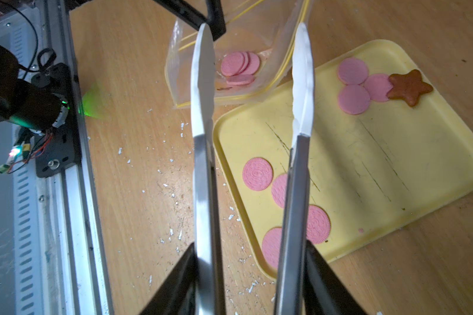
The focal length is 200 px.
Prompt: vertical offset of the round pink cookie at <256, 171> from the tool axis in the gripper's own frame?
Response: down: 7.4 cm

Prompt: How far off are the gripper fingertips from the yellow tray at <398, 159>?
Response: 25.6 cm

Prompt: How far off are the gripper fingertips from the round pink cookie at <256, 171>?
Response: 18.2 cm

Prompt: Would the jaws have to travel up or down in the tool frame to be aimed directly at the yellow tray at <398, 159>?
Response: down

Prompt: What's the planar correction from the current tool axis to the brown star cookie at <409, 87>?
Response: right: 22.0 cm, up: 2.7 cm

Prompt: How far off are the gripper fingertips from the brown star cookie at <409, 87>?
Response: 30.4 cm

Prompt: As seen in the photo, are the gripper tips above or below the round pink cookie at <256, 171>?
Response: below

